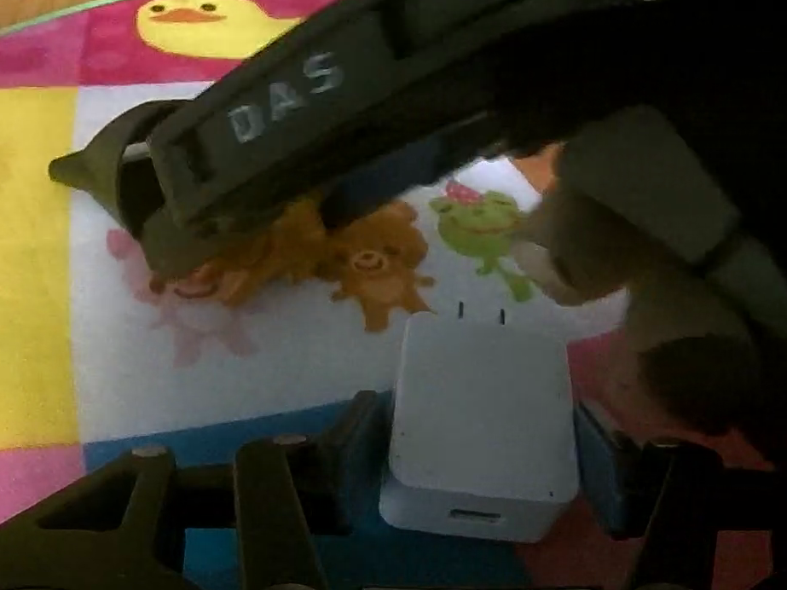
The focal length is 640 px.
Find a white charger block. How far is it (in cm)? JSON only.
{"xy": [484, 449], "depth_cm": 12.1}
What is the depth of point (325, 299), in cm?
19.6
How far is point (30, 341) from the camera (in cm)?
14.8
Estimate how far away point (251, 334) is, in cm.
17.7
